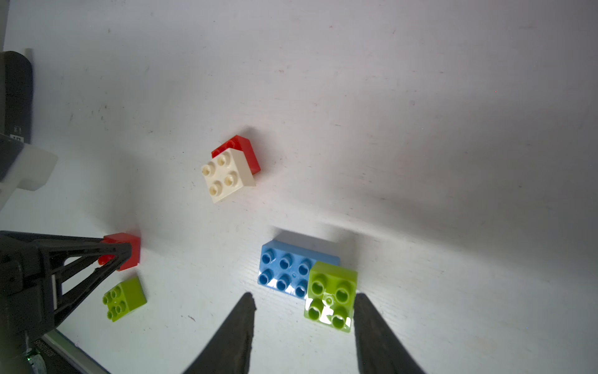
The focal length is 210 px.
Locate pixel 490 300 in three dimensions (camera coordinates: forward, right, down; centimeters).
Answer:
(14.2, 13.0, 7.2)

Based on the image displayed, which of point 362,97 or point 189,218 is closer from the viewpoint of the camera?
point 362,97

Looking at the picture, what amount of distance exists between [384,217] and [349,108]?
0.281 feet

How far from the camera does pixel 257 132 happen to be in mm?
195

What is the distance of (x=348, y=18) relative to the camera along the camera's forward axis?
0.561 ft

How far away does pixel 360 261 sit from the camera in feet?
0.552

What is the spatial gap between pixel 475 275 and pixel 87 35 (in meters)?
0.481

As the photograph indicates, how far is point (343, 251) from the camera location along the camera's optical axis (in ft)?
0.565

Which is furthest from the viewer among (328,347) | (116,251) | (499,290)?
(116,251)

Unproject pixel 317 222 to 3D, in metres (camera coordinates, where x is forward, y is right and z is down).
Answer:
(0.179, 0.016, 0.028)

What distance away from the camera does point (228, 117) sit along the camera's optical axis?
0.669 ft

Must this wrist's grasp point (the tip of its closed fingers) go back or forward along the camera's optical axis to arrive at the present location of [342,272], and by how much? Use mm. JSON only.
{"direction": "forward", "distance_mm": 51}

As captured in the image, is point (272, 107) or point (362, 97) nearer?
point (362, 97)

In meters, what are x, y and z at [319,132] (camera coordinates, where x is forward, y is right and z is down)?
(0.177, 0.017, -0.042)

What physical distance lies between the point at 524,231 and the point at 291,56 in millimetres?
211

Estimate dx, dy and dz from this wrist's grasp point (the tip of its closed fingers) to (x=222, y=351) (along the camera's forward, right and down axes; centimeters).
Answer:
(-3.2, -2.4, -0.4)

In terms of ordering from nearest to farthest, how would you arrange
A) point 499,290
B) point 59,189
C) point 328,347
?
point 499,290
point 328,347
point 59,189

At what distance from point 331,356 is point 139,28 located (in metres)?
0.377

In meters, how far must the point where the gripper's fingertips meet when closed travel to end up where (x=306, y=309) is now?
0.054

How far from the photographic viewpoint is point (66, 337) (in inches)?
11.51

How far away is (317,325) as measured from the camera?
181 millimetres

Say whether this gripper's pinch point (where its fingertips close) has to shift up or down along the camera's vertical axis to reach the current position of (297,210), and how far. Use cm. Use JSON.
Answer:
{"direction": "up", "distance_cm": 3.1}

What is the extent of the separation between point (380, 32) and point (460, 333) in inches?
8.46

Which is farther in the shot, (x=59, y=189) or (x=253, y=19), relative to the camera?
(x=59, y=189)

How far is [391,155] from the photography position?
16.1cm

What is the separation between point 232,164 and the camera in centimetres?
16.1

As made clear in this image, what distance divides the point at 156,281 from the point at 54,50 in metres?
0.336
